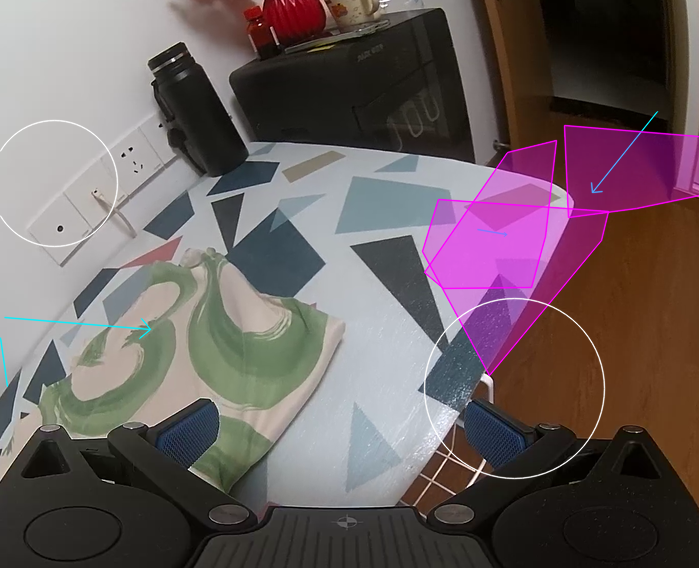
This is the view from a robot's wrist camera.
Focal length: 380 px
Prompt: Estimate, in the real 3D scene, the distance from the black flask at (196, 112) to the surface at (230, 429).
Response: ~51.3cm

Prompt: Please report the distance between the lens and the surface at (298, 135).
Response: ~61.7cm

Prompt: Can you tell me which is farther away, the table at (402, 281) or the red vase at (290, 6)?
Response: The red vase

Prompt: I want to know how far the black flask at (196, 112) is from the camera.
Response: ~54.7cm

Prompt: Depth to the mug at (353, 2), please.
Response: ~52.0cm

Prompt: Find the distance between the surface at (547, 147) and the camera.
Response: ~169.4cm

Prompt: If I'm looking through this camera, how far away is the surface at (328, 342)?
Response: ~27.2cm

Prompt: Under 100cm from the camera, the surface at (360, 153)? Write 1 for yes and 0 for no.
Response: 1

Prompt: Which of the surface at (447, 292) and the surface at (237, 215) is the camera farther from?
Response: The surface at (237, 215)

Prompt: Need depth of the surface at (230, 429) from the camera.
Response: ~24.7cm

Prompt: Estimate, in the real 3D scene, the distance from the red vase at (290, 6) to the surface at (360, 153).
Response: ~32.9cm

